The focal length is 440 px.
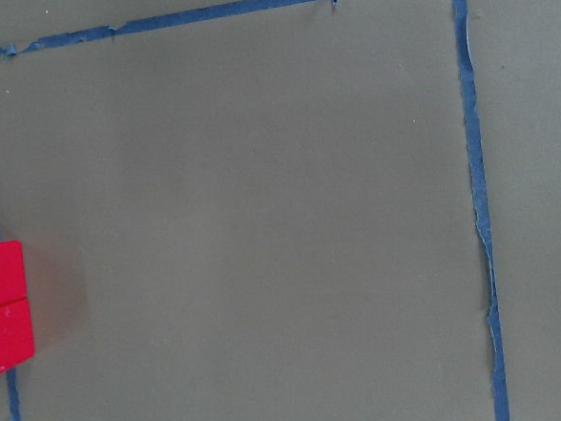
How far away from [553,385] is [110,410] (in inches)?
13.65

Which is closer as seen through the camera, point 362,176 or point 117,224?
point 362,176

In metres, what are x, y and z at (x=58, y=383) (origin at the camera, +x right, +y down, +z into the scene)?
(-0.188, 0.147, 0.376)

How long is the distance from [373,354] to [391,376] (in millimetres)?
21

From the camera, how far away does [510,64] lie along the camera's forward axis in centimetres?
31.9

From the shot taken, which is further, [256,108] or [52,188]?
[52,188]

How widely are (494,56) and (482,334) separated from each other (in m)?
0.204

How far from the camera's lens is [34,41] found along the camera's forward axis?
1.215 feet

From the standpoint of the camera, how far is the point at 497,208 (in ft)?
1.060

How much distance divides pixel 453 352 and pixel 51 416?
0.335 metres

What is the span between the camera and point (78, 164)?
368mm

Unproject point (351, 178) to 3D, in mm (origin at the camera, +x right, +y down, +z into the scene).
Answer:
(54, -25, 337)

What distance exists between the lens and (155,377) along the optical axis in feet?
1.192

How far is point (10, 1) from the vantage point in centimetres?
37.2

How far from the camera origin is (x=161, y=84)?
356 millimetres

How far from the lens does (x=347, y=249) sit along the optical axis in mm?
339

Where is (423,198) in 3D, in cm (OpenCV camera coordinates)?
(10.7, -0.9, 33.0)

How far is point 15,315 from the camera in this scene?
0.358 meters

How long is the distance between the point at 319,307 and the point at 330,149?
0.403 ft

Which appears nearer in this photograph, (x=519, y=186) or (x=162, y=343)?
(x=519, y=186)

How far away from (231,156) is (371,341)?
0.591ft
